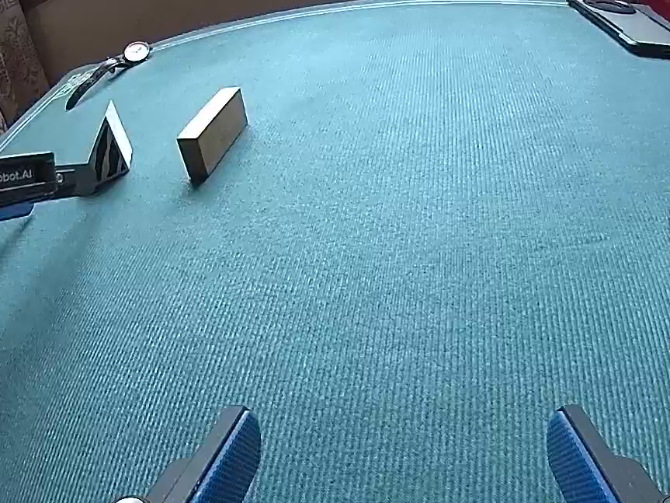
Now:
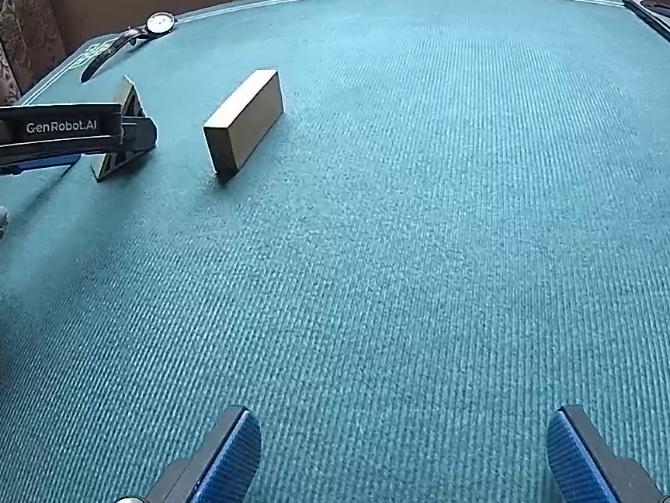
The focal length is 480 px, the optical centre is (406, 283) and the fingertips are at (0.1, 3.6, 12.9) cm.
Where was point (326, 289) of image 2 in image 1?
[281, 263]
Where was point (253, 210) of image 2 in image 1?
[221, 206]
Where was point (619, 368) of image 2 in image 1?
[531, 309]
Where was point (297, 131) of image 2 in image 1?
[259, 139]
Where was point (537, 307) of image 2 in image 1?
[459, 265]
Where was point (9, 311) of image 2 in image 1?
out of view
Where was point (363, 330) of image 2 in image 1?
[312, 294]
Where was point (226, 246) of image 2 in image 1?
[199, 237]
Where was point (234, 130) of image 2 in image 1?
[203, 140]
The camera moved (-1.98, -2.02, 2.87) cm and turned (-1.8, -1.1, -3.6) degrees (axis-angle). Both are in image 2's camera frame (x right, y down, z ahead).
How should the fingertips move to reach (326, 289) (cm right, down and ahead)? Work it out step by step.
Same point in image 1: (281, 263)
Lens distortion: small
With the camera's turn undone = (281, 263) rotated by (1.8, 1.1, 3.6) degrees = (293, 241)
Parallax in y = 241 − 289 = -48 px
Pixels from centre = 241 − 283 = -42 px
Depth = (focal length × move down − pixels from centre × move ahead) ÷ parallax = (480 × (-2.02) − (-42) × 2.87) ÷ (-48) = (-969.6 − (-120.54)) ÷ (-48) = -849.06 ÷ (-48) = 17.7 cm
Right of the camera = (x − centre x) × depth ÷ focal length = (326 − 406) × 17.7 ÷ 480 = -3.0 cm
Down from the camera = (y − centre y) × depth ÷ focal length = (289 − 283) × 17.7 ÷ 480 = 0.2 cm
Offset = (right, down, depth) − fingertips = (-3.0, 0.2, 17.7) − (0.1, 3.6, 12.9) = (-3.1, -3.4, 4.8) cm
Between the fingers? no
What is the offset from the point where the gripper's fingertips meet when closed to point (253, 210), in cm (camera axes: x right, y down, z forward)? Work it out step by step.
Same point in image 1: (221, 206)
Lens distortion: too large to triangulate
Depth by eye ≈ 20.1 cm
Right of the camera ≈ -6.7 cm
Down from the camera ≈ -3.2 cm
Offset = (right, down, depth) − fingertips = (-6.7, -3.2, 20.1) − (0.1, 3.6, 12.9) = (-6.8, -6.8, 7.2) cm
Between the fingers? no
